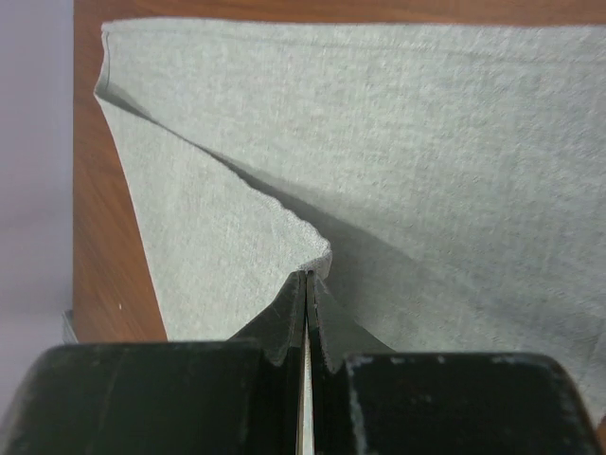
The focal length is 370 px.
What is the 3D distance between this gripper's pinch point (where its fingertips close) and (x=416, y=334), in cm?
7.1

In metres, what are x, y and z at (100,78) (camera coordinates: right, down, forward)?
(-0.246, -0.182, 0.432)

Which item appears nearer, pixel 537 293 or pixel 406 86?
pixel 537 293

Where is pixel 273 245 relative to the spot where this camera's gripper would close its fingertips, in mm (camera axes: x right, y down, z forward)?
(-23, -10, 96)

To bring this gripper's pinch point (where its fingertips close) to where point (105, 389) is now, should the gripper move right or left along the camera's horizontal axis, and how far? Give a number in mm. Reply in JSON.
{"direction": "left", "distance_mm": 16}

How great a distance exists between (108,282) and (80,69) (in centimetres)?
29.5

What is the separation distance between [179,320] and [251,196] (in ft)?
0.56

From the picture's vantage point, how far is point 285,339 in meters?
0.08

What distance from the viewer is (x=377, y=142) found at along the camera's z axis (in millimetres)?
186

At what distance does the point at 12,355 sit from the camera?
0.71 m

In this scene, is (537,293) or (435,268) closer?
(537,293)

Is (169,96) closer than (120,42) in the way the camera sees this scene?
Yes

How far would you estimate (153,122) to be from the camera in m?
0.36

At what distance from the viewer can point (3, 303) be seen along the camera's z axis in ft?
2.12

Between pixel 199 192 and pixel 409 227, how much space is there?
0.19 m

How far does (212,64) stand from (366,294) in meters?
0.20

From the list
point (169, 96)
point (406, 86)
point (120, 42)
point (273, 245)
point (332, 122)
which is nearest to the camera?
point (406, 86)

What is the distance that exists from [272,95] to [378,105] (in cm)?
8.2

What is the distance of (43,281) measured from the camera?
0.67 metres

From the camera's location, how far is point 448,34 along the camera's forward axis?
0.15m

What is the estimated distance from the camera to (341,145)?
0.20 meters

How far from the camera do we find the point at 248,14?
24.4 cm

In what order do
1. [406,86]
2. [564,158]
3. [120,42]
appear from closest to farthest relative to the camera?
[564,158] → [406,86] → [120,42]

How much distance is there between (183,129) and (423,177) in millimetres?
228

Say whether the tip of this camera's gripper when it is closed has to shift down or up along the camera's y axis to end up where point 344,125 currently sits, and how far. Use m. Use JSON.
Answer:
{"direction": "up", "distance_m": 0.075}

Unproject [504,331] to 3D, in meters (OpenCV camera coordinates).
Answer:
(0.080, 0.041, 0.153)

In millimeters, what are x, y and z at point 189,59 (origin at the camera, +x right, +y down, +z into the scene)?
(-98, -141, 299)
